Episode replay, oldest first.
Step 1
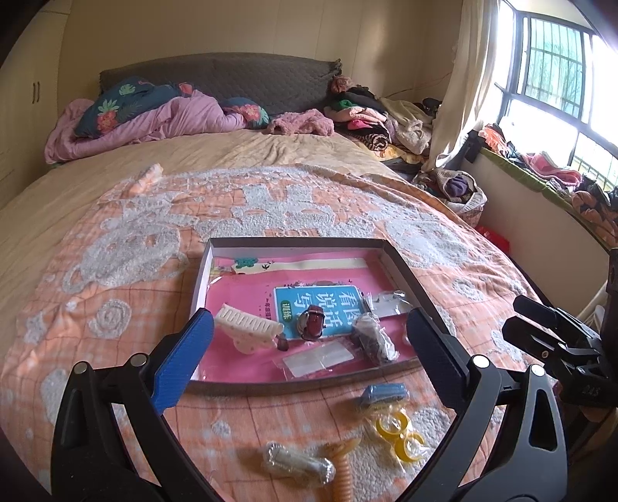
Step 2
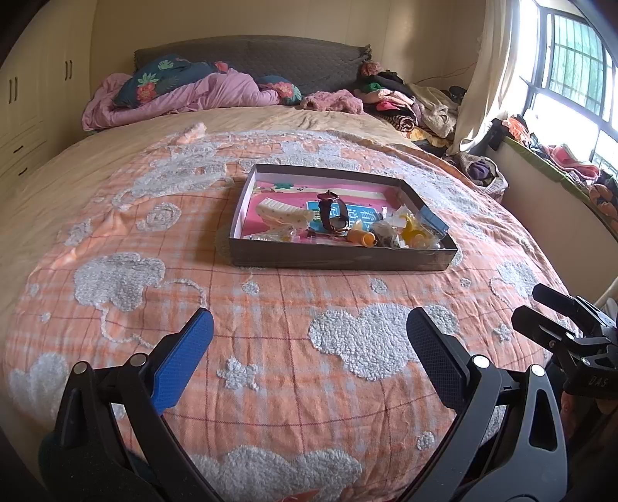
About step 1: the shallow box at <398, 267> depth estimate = 37 centimeters.
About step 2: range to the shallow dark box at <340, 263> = 28 centimeters.
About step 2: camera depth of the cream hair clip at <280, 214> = 30 centimeters.
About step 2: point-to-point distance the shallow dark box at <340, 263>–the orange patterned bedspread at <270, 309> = 10 centimeters.
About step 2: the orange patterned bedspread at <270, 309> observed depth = 23 centimeters.
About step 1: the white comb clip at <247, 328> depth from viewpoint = 23 centimeters.
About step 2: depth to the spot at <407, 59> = 169 centimeters.
